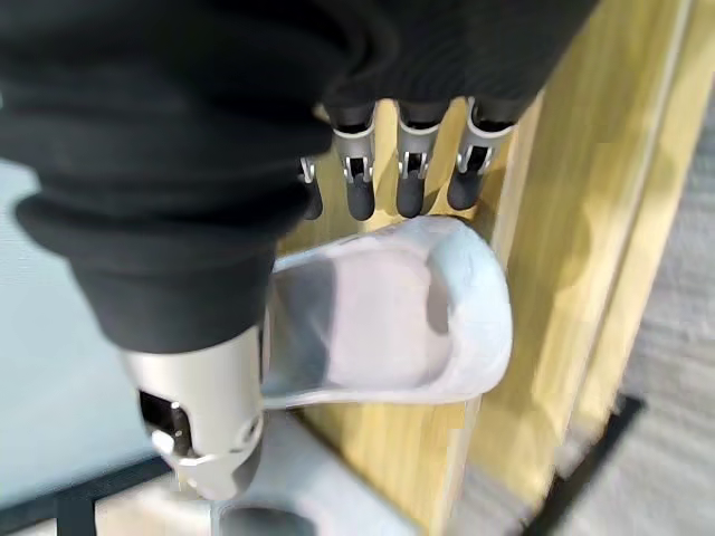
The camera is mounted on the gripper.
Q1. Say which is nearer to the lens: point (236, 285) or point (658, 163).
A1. point (236, 285)

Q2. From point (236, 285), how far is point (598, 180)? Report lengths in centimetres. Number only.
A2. 12.6

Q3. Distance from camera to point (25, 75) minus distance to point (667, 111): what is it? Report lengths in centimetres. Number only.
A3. -16.1

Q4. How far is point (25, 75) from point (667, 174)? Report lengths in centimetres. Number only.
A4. 29.1

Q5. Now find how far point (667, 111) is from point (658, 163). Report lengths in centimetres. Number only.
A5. 2.9

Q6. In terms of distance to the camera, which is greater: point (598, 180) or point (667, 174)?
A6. point (667, 174)

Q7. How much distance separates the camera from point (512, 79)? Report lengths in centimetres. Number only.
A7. 6.8

